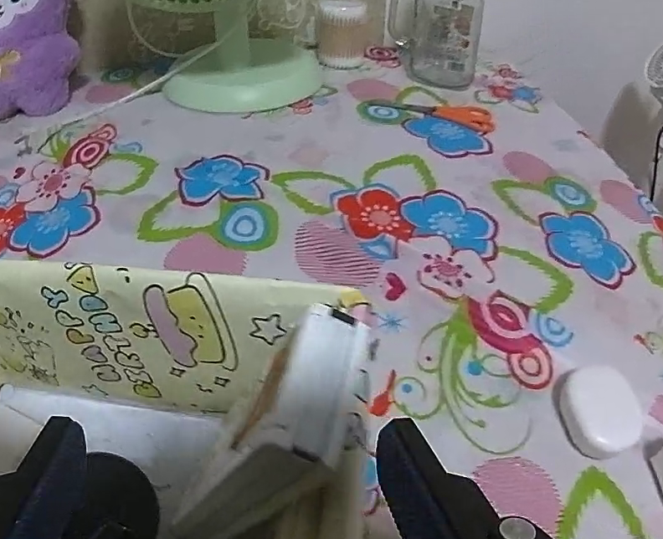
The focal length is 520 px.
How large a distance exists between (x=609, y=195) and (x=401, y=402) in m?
0.301

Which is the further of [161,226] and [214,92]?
[214,92]

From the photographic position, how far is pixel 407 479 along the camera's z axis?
3.86 inches

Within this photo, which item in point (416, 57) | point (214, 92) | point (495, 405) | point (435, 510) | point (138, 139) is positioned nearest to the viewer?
point (435, 510)

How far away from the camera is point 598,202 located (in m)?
0.406

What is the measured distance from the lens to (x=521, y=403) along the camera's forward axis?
0.858 feet

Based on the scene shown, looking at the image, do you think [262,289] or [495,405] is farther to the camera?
[495,405]

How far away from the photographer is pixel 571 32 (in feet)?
2.194

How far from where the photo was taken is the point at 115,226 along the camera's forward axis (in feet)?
1.131

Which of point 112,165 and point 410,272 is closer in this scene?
point 410,272

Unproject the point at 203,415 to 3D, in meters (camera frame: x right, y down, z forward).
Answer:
(-0.057, 0.067, 0.225)

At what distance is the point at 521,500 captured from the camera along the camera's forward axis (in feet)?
0.726

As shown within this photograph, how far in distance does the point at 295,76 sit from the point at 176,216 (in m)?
0.228

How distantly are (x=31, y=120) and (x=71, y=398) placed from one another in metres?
0.385

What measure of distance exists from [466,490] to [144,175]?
366 millimetres

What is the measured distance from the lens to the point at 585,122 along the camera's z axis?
78.7cm

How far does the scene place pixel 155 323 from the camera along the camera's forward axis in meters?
0.187

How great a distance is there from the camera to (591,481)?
22.8cm

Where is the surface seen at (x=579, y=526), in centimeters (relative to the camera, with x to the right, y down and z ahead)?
(12.9, 12.1, 21.1)

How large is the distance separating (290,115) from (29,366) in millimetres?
340

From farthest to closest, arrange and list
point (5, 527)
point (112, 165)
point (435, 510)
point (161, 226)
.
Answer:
point (112, 165) > point (161, 226) > point (435, 510) > point (5, 527)

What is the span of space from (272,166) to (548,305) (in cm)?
23.5

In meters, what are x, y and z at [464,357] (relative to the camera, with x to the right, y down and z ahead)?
(0.076, 0.048, 0.281)
